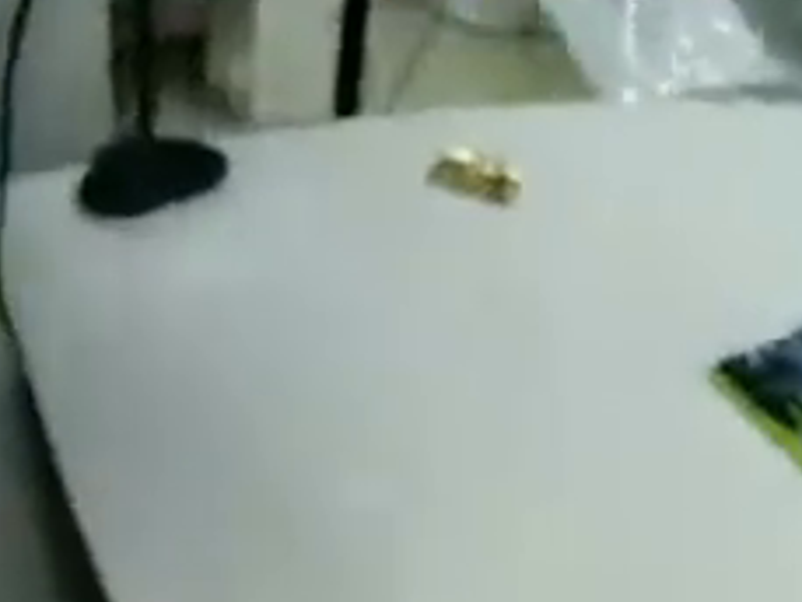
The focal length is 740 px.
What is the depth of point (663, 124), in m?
0.70
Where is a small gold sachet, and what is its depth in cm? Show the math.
Position in the image: (474, 169)
Edge pixels: (430, 163), (518, 188)
Apparent size = sqrt((518 - 430)^2 + (188 - 163)^2) = 91 px
Real size ≈ 6.6 cm
Distance from the camera = focal length * real size / apparent size = 740 * 6.6 / 91 = 53.7 cm
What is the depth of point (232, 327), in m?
0.36
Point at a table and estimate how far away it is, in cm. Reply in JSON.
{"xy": [450, 481], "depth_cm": 29.9}
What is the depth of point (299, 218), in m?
0.44
